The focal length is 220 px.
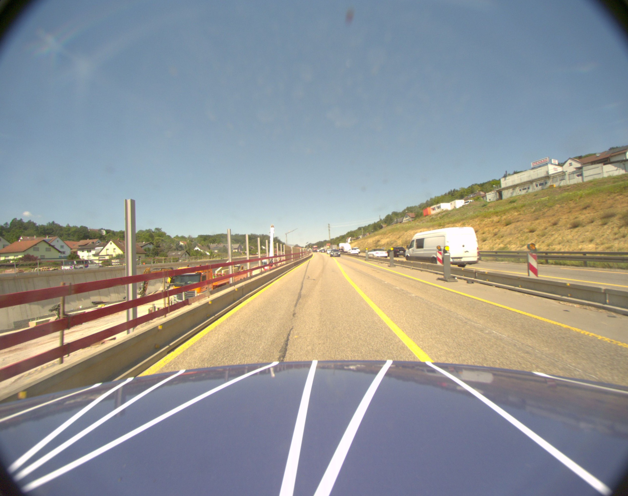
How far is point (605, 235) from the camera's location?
15651 millimetres

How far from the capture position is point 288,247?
59824 millimetres

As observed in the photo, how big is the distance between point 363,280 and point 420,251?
317 inches

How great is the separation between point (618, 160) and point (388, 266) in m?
58.9

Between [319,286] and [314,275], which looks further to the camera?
[314,275]

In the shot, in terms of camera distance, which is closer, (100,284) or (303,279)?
(303,279)

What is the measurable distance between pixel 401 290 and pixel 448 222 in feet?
136

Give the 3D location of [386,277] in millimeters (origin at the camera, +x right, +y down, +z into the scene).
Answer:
(3809, 1417, 11727)

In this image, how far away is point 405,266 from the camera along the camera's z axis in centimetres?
1599

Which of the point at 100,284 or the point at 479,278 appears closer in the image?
the point at 479,278

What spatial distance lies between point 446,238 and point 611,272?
6.93m

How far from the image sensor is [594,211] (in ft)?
61.2

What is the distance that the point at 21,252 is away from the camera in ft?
242

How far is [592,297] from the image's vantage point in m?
4.93

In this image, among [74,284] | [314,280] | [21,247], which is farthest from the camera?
[21,247]

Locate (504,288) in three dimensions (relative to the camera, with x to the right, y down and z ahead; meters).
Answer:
(6.31, 1.27, 7.35)

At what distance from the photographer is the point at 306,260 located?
93.2ft

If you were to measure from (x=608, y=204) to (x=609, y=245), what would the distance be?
691cm

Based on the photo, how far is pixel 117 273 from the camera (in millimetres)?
31644

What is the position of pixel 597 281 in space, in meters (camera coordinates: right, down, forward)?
(11.09, 1.21, 8.67)

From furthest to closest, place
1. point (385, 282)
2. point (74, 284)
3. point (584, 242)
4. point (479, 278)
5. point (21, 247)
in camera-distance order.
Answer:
point (21, 247)
point (74, 284)
point (584, 242)
point (385, 282)
point (479, 278)

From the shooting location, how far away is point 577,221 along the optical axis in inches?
724

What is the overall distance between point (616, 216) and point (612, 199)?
333cm
